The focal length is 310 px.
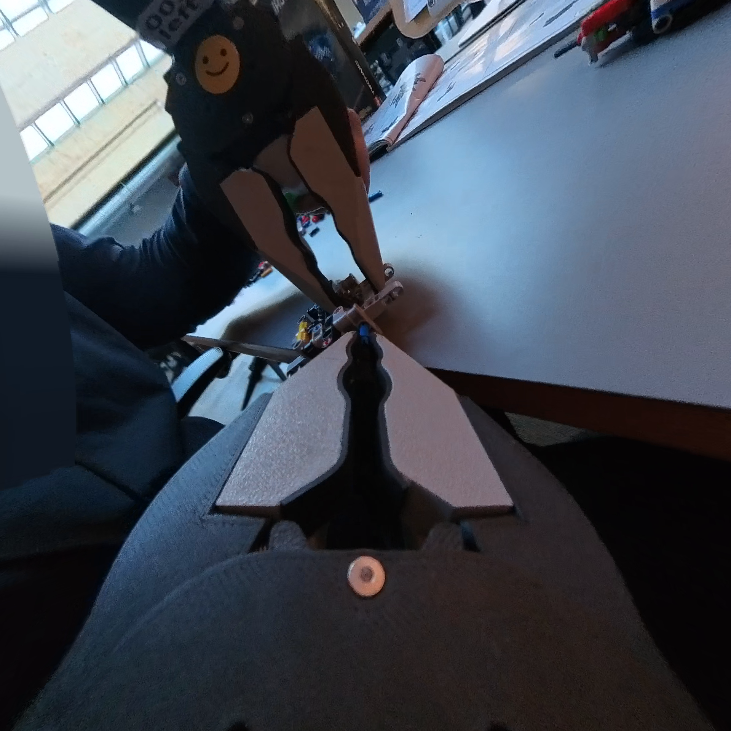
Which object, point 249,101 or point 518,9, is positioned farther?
point 518,9

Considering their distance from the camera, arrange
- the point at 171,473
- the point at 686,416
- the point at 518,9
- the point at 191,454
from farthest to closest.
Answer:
the point at 518,9
the point at 191,454
the point at 171,473
the point at 686,416

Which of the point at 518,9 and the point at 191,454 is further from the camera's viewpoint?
the point at 518,9

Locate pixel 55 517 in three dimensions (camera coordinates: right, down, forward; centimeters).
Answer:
(-14.1, 6.9, 14.0)

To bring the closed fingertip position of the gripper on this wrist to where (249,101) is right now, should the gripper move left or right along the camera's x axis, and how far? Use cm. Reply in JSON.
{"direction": "left", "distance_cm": 6.0}

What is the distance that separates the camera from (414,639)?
0.043 meters

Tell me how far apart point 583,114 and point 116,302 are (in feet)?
1.421

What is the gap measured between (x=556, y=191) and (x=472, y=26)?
635 millimetres

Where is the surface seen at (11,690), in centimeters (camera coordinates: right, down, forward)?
(-12.0, 11.0, 10.4)

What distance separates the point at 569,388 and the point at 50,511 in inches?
8.73

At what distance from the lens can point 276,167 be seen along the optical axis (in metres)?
0.188

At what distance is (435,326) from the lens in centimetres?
15.7

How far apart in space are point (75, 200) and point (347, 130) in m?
6.720

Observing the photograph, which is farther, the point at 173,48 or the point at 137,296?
the point at 137,296

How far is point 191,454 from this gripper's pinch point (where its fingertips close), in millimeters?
155

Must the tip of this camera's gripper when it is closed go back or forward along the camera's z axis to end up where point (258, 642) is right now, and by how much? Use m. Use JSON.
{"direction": "back", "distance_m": 0.110}

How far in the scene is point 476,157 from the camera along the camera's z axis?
24.0cm

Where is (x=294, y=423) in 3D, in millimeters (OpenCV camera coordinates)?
(-20, 16, 85)

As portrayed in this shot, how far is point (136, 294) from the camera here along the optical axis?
1.107 ft

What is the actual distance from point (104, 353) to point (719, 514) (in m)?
0.324

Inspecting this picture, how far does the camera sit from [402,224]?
0.836 feet

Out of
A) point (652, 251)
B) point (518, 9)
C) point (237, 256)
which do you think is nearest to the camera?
point (652, 251)

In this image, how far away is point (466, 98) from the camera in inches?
13.09

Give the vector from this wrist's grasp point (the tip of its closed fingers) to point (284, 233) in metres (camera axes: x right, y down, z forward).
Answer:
(-0.046, -0.060, 0.021)

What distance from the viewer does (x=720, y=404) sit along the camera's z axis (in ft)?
0.244

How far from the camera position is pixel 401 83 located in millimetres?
489

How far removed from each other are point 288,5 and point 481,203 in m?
0.668
